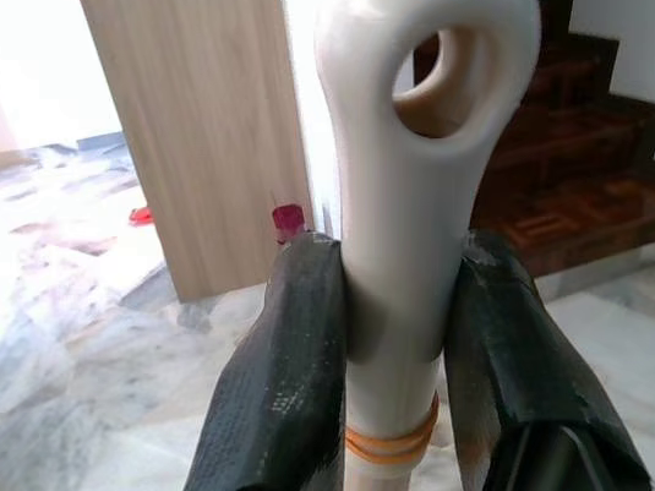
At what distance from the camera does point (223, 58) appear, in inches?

44.4 in

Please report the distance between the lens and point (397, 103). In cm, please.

7.1 cm

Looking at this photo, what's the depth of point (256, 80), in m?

1.169 m

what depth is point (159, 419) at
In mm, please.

1105 mm

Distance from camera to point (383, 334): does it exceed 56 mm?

yes

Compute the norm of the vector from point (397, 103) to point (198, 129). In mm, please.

1205 mm

